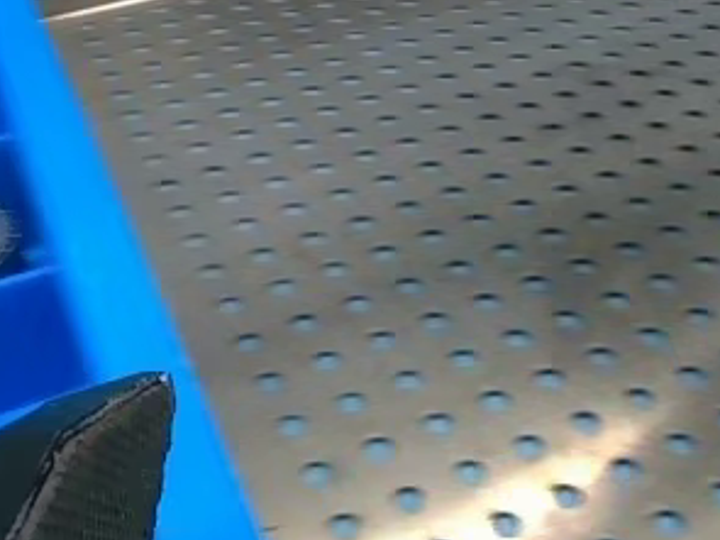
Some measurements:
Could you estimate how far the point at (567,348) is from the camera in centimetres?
24.0

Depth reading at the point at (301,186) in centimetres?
28.9

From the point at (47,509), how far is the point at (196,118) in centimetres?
25.4

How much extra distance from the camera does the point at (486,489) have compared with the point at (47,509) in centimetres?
13.7

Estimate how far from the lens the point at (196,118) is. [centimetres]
31.5

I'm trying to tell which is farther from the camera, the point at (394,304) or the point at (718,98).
point at (718,98)

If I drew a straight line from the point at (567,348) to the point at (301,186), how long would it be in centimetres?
9.6

